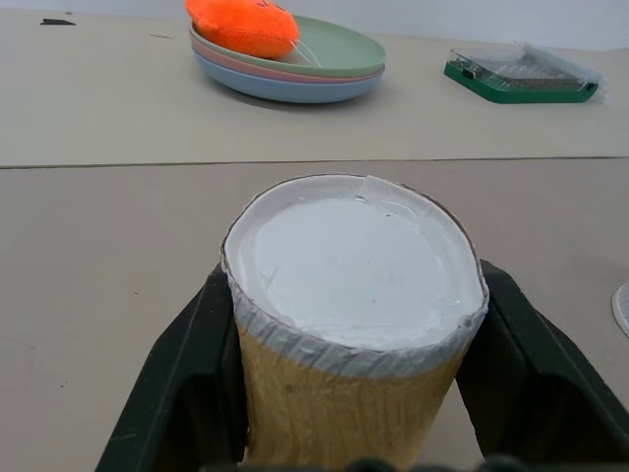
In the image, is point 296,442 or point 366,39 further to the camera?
point 366,39

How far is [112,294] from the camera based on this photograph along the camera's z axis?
16.6 cm

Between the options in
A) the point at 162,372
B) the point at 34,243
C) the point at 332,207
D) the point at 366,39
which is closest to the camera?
the point at 162,372

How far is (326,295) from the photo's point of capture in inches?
2.58

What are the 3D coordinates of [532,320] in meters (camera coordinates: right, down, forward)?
(0.038, 0.015, 0.068)

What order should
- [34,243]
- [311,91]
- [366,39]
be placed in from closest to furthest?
[34,243]
[311,91]
[366,39]

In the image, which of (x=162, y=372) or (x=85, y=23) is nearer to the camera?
(x=162, y=372)

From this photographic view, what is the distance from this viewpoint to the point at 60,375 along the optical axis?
13.4 centimetres

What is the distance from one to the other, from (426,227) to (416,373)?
32 millimetres

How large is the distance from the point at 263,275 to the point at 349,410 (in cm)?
2.6

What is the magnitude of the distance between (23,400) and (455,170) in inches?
11.22

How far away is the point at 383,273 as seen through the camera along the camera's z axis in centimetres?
7.2

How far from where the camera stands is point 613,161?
349 millimetres

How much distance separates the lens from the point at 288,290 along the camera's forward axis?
6.5 centimetres

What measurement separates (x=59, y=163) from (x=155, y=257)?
0.114m

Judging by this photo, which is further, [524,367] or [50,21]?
[50,21]

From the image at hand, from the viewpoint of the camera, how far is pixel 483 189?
27.9 cm

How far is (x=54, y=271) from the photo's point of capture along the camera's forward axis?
17.2cm

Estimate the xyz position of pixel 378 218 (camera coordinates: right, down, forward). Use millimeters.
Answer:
(13, -4, 83)

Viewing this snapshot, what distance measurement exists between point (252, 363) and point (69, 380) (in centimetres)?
10.5

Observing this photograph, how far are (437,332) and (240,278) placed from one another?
0.034 m

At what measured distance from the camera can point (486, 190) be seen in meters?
0.279

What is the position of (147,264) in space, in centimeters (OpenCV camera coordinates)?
(-7.9, 1.3, 18.3)
